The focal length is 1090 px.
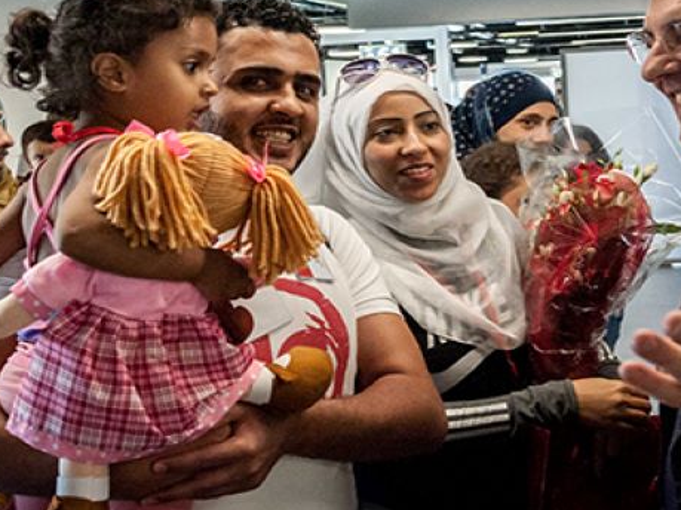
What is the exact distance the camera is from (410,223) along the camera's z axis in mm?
2318

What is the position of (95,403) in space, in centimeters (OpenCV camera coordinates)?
(-29, 17, 129)

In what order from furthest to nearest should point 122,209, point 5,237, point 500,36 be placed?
1. point 500,36
2. point 5,237
3. point 122,209

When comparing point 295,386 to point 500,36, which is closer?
point 295,386

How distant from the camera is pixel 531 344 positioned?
88.9 inches

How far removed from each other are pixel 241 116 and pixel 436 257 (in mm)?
512

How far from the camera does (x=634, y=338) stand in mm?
1008

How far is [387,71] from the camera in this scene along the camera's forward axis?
249cm

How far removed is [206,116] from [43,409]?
94 centimetres

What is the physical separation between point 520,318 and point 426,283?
23 cm

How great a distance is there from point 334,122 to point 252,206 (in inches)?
45.1

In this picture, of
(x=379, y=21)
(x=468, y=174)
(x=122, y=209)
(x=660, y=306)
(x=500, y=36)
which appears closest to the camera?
(x=122, y=209)

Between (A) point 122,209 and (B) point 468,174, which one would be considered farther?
(B) point 468,174

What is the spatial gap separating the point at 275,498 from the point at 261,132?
799mm

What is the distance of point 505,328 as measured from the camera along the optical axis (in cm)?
225

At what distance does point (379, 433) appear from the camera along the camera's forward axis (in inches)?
60.1

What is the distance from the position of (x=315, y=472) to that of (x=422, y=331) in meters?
0.64

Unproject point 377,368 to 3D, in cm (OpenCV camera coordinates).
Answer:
(6, 17, 167)

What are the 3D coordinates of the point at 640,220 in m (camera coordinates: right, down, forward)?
(0.60, -0.07, 2.18)

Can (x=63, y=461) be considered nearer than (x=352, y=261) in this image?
Yes

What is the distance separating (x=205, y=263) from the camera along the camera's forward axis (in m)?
1.32

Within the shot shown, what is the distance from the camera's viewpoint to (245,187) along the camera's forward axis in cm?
135

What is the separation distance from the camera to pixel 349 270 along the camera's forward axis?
1.76 metres
